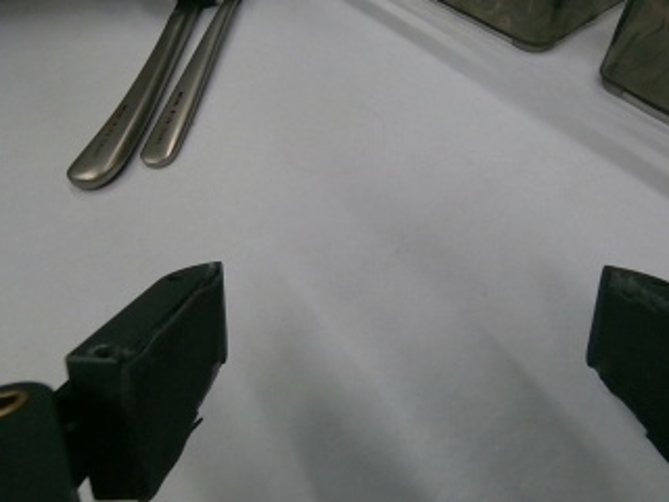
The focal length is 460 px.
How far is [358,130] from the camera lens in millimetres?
172

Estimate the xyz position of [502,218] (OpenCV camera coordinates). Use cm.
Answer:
(5.4, -1.0, 14.2)

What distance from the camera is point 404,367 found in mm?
120

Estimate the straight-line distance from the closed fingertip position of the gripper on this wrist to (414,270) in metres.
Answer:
0.025

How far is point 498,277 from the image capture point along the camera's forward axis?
13.1 centimetres

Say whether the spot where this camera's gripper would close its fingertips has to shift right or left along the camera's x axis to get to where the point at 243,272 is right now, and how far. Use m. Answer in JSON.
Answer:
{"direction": "left", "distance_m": 0.044}

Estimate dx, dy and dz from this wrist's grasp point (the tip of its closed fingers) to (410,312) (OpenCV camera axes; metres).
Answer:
(0.006, 0.009, 0.016)

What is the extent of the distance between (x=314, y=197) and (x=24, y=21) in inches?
8.32

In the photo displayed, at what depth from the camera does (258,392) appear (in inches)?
4.76

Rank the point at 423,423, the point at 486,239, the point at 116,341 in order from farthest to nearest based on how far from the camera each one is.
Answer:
the point at 486,239, the point at 423,423, the point at 116,341

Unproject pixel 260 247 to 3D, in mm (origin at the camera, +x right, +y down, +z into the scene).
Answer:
(-23, -1, 147)

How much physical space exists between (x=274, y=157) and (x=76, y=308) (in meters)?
0.082

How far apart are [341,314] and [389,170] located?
0.057m

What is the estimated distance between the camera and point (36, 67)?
0.731ft

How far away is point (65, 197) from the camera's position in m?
0.171

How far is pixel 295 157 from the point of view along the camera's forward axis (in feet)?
0.551

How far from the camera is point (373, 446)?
0.360 feet

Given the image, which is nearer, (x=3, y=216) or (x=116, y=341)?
(x=116, y=341)

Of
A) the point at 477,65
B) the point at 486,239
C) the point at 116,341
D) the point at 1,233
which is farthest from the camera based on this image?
the point at 477,65

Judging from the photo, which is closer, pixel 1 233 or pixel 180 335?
pixel 180 335

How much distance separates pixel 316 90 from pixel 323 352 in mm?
113

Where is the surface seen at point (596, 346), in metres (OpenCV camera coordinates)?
(0.052, 0.019, 0.087)

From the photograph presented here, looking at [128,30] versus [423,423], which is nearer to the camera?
[423,423]

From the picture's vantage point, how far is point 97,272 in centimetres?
15.0

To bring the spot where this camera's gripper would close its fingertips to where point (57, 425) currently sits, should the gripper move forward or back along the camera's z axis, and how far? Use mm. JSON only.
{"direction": "back", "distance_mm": 57}

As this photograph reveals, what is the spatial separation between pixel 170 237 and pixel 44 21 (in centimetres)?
17.9

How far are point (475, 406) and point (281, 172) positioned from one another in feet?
0.333
